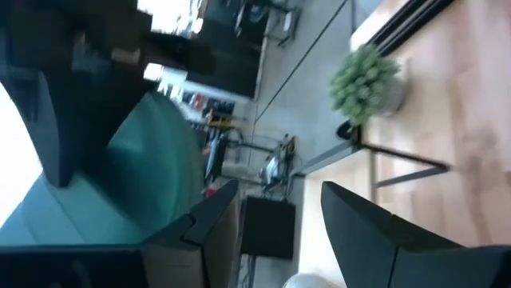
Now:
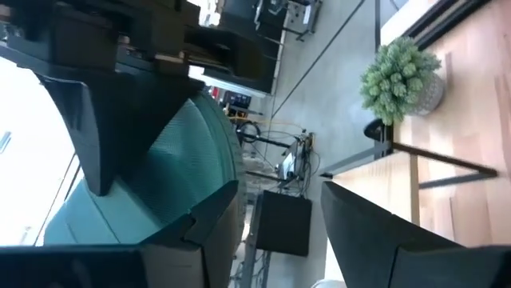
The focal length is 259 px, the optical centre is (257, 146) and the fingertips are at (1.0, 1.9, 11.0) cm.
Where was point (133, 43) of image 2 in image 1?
[89, 39]
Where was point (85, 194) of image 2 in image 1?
[43, 188]
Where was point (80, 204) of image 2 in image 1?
[38, 199]
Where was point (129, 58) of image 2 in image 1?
[87, 57]
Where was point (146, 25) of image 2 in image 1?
[100, 23]
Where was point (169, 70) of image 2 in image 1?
[125, 67]
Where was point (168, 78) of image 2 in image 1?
[123, 73]
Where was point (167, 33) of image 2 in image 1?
[121, 30]
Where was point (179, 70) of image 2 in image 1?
[134, 67]
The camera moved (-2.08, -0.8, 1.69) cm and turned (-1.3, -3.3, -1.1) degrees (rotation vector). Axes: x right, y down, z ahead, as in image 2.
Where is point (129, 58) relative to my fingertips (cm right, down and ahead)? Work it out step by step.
In image 1: (87, 57)
Lens distortion: small
Corrected for the turn = (87, 57) rotated by (1.3, 3.3, 1.1) degrees = (108, 51)
Disparity in x = 108 - 129 = -21 px
Pixels from centre = 108 - 257 = -149 px
Depth = (focal length * move right - pixels from centre * move ahead) / disparity = (259 * (-2.08) - (-149) * 1.69) / (-21) = (-538.72 - (-251.81)) / (-21) = -286.91 / (-21) = 13.7 cm
Right of the camera = (x - centre x) * depth / focal length = (129 - 257) * 13.7 / 259 = -6.8 cm
Down from the camera = (y - centre y) * depth / focal length = (58 - 146) * 13.7 / 259 = -4.7 cm
From the fingertips = (right, down, depth) - fingertips = (-6.8, -4.7, 13.7) - (1.0, 1.9, 11.0) = (-7.8, -6.6, 2.7) cm
If I closed now, would that point be between the fingertips? no
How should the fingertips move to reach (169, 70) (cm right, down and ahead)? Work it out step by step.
In image 1: (125, 67)
Lens distortion: small
Corrected for the turn = (125, 67) rotated by (1.3, 3.3, 1.1) degrees = (144, 60)
Disparity in x = 144 - 169 = -25 px
Pixels from centre = 144 - 257 = -113 px
Depth = (focal length * move right - pixels from centre * move ahead) / disparity = (259 * (-2.08) - (-113) * 1.69) / (-25) = (-538.72 - (-190.97)) / (-25) = -347.75 / (-25) = 13.9 cm
Right of the camera = (x - centre x) * depth / focal length = (169 - 257) * 13.9 / 259 = -4.7 cm
Down from the camera = (y - centre y) * depth / focal length = (70 - 146) * 13.9 / 259 = -4.1 cm
From the fingertips = (right, down, depth) - fingertips = (-4.7, -4.1, 13.9) - (1.0, 1.9, 11.0) = (-5.7, -6.0, 2.9) cm
If I closed now, would that point be between the fingertips? no
